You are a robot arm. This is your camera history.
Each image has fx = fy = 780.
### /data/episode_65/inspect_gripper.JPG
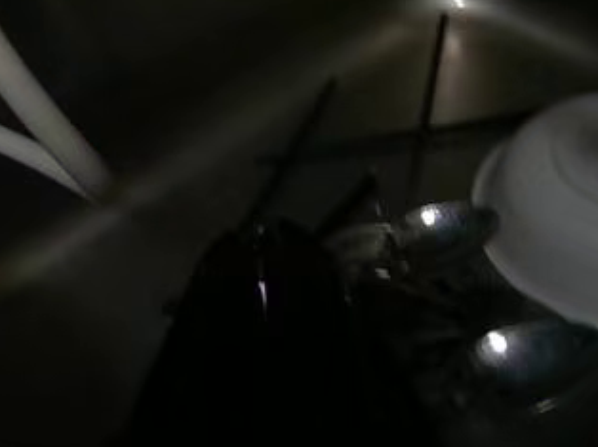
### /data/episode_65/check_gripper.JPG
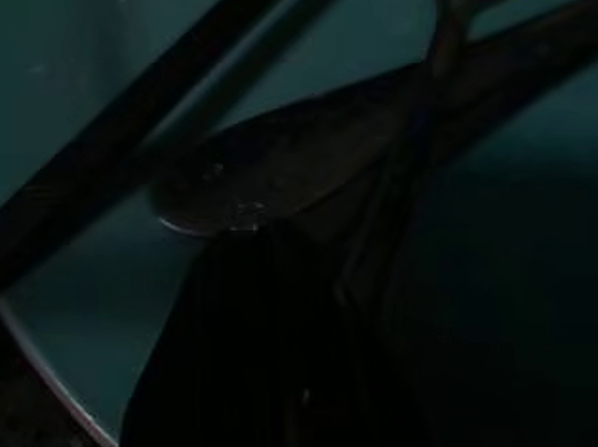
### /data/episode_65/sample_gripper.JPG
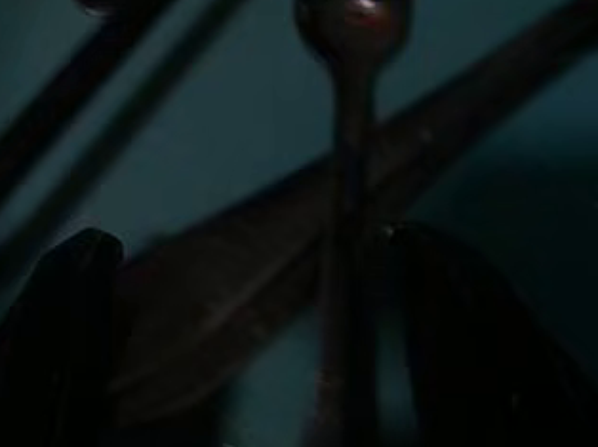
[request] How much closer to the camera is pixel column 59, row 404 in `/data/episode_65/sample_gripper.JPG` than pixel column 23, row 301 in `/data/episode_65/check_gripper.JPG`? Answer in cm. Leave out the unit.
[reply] 2.1
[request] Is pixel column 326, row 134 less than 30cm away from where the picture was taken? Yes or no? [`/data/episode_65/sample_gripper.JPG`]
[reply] Yes.
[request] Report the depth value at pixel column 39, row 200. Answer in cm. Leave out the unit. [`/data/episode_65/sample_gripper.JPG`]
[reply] 12.9
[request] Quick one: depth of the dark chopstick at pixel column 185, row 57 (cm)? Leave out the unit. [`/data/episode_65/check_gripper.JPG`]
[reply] 11.8
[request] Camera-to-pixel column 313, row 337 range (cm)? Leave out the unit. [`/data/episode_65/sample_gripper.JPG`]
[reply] 11.7
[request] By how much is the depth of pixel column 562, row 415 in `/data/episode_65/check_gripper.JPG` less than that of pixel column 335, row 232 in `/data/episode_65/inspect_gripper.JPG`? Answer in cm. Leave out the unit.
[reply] 36.8
